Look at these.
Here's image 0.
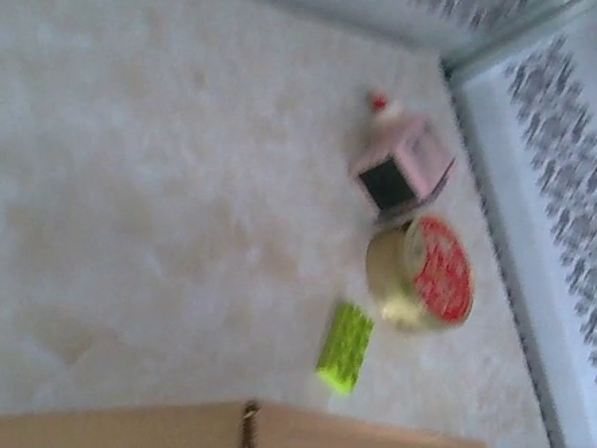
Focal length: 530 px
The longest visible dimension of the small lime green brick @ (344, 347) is 7 cm.
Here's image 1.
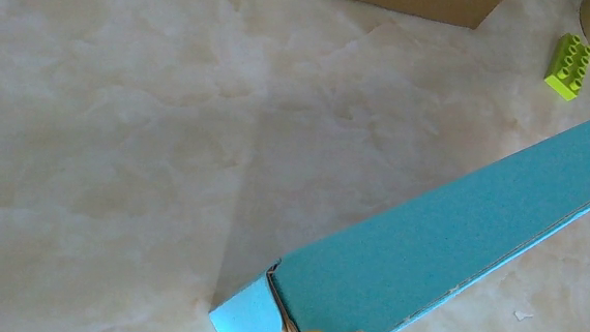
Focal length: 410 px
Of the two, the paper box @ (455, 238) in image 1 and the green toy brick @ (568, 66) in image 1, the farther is the green toy brick.
